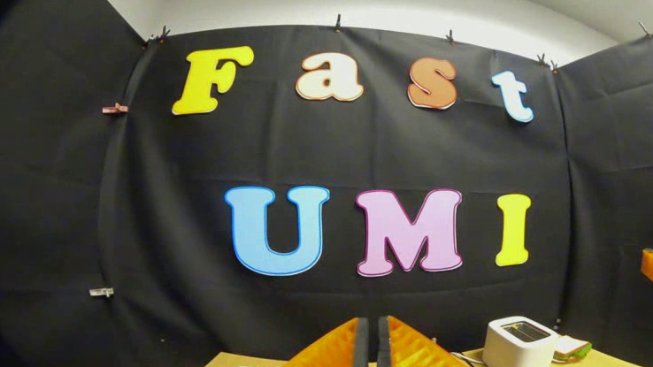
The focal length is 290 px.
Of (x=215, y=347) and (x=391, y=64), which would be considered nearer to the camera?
(x=215, y=347)

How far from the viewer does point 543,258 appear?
0.810 m

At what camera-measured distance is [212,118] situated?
0.916 meters

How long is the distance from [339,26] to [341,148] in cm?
60.7

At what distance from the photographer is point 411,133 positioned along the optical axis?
90.6cm

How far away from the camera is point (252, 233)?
0.852 meters

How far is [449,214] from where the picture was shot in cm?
85.7

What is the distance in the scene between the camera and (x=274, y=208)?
0.872 m

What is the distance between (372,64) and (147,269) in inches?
45.75

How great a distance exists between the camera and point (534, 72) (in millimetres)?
950

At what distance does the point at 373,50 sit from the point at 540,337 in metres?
1.175

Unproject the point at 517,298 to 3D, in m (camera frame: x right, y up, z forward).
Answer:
(0.681, -0.487, 0.785)

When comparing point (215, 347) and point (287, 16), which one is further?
point (287, 16)

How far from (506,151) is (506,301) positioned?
0.637 meters

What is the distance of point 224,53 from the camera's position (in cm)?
96.8

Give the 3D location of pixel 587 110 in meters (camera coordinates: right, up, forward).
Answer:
(1.076, 0.366, 0.769)

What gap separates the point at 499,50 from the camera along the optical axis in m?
0.973

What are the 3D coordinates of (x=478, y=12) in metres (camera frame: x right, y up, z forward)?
(0.784, 1.083, 1.121)

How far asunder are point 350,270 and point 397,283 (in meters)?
0.158

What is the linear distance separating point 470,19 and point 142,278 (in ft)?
6.437
